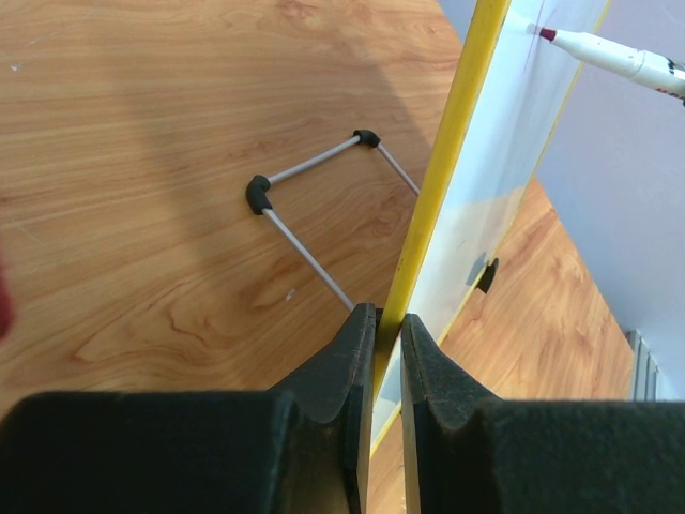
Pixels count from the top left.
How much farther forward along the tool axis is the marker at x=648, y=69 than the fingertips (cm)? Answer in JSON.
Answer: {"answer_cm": 6.0}
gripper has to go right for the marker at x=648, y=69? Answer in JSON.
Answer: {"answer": true}
